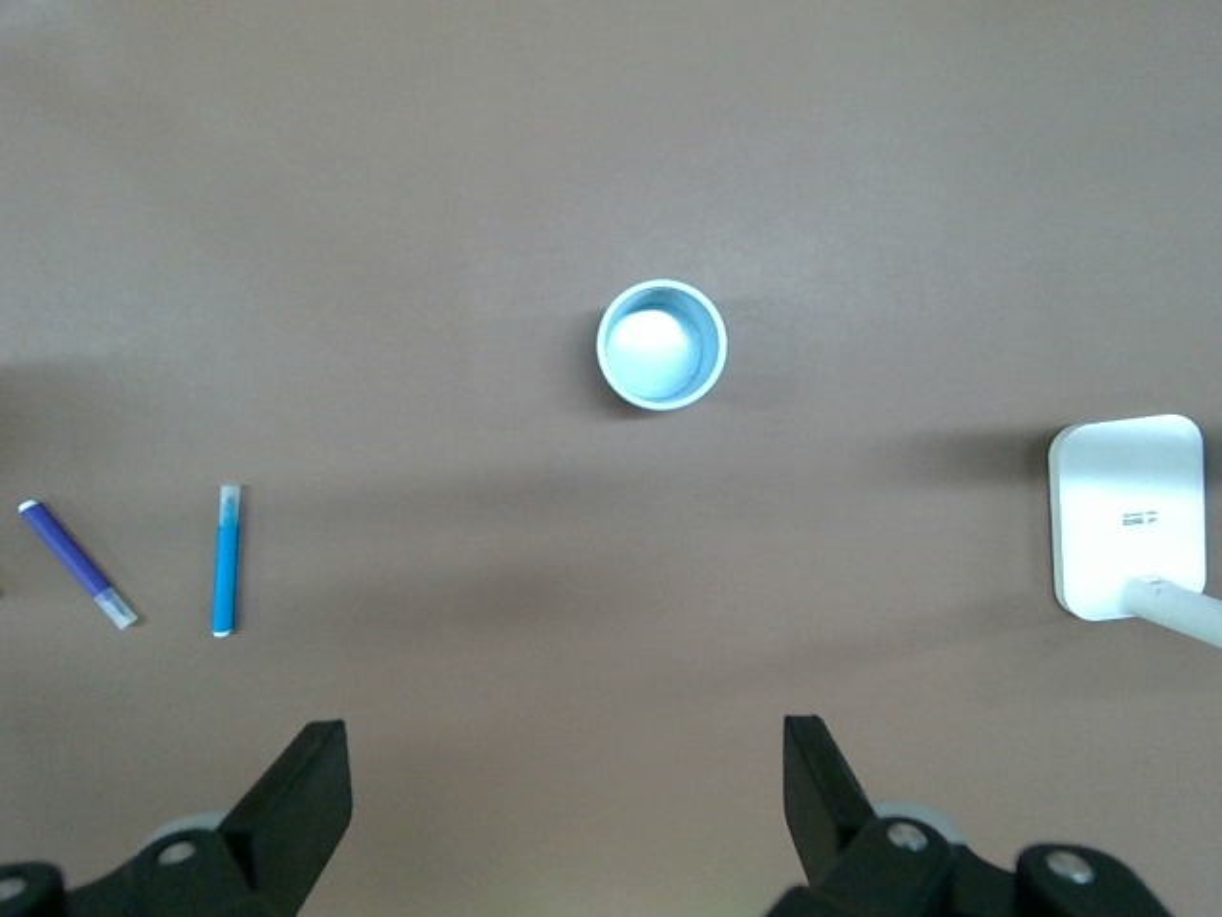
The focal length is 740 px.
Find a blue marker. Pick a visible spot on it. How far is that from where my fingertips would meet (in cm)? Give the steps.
Where the fingertips would meet: pixel (566, 730), depth ≈ 16.4 cm
Blue marker: pixel (35, 514), depth ≈ 61.2 cm
Forward = object depth − fingertip depth = 61.2 − 16.4 = 44.8 cm
Right of the fingertips ≈ -47.5 cm
Down from the fingertips ≈ -1.5 cm
Distance = √(forward² + right² + down²) = √(44.8² + (-47.5)² + (-1.5)²) = 65.3 cm
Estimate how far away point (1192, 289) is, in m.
0.598
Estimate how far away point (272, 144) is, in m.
0.584
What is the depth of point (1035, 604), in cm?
63.4
